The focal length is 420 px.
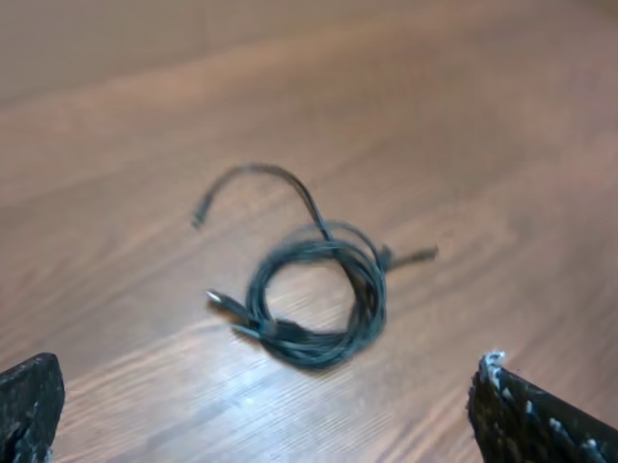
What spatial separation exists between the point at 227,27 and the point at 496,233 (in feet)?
1.498

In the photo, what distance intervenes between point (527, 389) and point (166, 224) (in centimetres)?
40.4

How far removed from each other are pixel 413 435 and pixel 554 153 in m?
0.440

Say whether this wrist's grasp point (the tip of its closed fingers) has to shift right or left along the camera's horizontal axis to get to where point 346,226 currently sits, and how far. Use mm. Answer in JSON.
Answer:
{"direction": "right", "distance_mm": 50}

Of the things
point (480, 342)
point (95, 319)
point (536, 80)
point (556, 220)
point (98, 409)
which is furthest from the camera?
point (536, 80)

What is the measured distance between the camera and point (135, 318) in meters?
0.376

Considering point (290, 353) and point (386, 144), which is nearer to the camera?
point (290, 353)

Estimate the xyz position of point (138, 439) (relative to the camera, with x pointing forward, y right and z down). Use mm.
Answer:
(324, -138, 168)

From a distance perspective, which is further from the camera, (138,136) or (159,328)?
(138,136)

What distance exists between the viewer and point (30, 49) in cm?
46.4

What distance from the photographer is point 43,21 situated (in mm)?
451

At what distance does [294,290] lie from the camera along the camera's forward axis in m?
0.420

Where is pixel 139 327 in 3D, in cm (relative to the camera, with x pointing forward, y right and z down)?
(37.2, -15.6, 8.8)

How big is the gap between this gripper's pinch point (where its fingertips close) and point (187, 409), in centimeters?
28.9

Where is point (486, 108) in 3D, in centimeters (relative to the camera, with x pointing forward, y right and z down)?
(63.0, 25.5, -17.9)

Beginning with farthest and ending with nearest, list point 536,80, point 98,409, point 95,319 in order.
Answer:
point 536,80, point 95,319, point 98,409

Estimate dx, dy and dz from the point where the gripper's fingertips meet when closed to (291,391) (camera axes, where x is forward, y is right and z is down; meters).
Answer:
(0.272, -0.006, 0.107)

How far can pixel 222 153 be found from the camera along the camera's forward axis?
1.641 feet

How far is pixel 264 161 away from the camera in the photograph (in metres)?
0.505

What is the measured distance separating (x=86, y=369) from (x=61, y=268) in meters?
0.107

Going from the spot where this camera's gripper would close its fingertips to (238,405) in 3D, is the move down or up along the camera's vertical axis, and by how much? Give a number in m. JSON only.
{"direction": "down", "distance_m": 0.115}

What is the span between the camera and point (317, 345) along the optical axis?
0.392 meters

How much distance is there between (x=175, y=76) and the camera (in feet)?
1.842

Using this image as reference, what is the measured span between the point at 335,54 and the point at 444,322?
0.431 meters

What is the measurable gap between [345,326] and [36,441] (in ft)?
1.132

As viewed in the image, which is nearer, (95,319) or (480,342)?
(95,319)

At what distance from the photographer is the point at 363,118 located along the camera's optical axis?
1.884 feet
